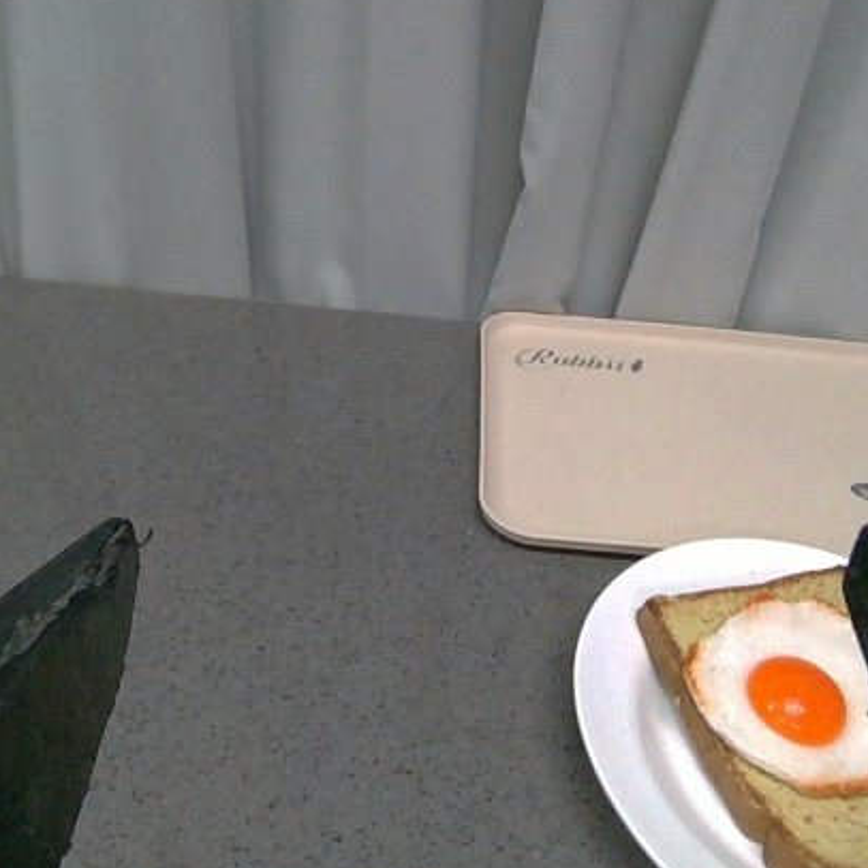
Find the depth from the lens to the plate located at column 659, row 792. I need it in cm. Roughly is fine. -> 35 centimeters
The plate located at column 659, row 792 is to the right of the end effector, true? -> Yes
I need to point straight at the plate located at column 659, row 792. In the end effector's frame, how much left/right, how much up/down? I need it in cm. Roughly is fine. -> Right 10 centimeters, then down 25 centimeters
